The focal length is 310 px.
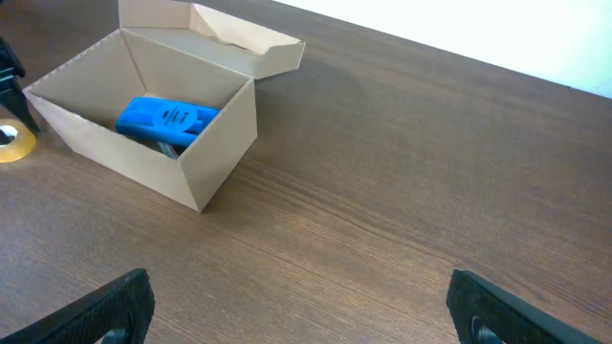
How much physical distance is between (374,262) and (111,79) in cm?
40.1

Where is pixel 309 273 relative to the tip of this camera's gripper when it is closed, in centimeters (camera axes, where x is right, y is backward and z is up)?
(0.7, -23.7, -7.5)

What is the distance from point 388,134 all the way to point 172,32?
0.342m

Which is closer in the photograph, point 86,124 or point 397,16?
point 86,124

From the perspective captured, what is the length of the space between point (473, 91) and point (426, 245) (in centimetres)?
31.5

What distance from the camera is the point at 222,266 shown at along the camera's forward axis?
0.329 m

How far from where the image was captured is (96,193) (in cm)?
36.6

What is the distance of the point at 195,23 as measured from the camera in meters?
0.483

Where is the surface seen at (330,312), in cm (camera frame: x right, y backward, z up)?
(2.7, -31.1, -14.3)

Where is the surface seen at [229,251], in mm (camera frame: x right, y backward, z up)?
(-81, -338, -88)

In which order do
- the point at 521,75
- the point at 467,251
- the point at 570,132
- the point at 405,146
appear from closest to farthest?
the point at 467,251
the point at 405,146
the point at 570,132
the point at 521,75

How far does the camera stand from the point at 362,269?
0.338m

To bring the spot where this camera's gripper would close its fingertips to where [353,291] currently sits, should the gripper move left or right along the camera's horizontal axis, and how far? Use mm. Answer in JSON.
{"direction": "right", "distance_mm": 53}

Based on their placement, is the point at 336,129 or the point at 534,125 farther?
the point at 534,125

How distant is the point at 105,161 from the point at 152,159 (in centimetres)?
11.1

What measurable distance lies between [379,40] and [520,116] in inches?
10.92

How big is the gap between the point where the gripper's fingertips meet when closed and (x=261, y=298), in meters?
0.242

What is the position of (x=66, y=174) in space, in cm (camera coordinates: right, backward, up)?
(-29.1, -37.7, -0.4)

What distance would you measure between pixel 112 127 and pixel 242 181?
20.1 cm

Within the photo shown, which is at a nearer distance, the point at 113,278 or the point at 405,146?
the point at 113,278

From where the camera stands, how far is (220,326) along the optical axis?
0.297 metres

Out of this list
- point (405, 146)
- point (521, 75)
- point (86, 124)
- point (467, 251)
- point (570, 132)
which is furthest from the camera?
point (521, 75)

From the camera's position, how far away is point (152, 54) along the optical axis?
1.291 feet

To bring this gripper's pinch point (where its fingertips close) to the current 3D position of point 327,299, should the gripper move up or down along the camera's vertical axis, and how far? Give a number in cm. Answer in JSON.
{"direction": "down", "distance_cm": 9.8}

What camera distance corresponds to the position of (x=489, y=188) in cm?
41.2

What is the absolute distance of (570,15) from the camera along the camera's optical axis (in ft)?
1.593

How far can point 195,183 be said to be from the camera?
0.327 m
